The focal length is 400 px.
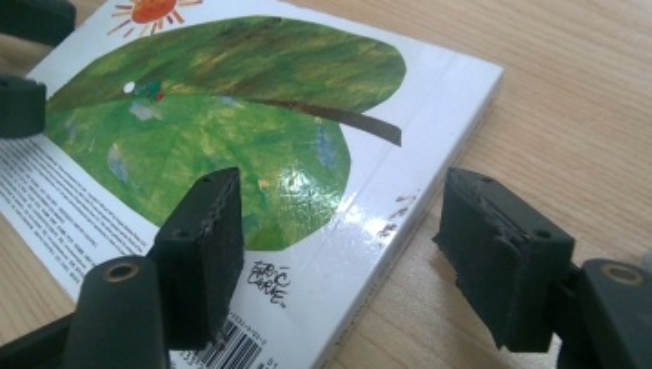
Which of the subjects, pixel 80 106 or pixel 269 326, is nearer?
pixel 269 326

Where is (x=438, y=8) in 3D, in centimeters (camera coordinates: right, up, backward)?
(4.4, 7.0, -15.6)

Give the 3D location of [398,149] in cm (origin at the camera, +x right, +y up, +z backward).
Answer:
(1.9, 0.9, -10.4)

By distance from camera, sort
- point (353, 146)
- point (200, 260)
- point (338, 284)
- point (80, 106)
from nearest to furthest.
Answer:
point (200, 260)
point (338, 284)
point (353, 146)
point (80, 106)

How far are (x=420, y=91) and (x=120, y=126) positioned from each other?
10.7cm

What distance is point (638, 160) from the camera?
0.115 m

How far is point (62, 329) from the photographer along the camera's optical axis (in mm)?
61

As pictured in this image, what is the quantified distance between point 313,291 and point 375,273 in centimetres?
1.5

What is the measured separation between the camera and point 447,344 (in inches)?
4.04

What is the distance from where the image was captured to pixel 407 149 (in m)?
0.101

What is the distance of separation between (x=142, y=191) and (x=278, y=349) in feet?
0.206

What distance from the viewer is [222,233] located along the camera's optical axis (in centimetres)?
7.9

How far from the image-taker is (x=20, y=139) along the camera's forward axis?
138 mm

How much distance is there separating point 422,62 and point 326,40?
4.1 centimetres

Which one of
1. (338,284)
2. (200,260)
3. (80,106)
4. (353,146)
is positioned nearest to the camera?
(200,260)

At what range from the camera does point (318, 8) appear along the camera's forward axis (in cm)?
16.9

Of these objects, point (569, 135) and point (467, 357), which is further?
point (569, 135)

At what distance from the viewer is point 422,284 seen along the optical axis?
110 millimetres

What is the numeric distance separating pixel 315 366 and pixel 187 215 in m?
0.041

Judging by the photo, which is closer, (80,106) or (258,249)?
(258,249)

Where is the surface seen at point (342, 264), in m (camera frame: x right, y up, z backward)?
(0.004, -0.018, -0.090)

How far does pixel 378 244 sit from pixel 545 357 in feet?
0.161

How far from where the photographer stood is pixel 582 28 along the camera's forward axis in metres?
0.139
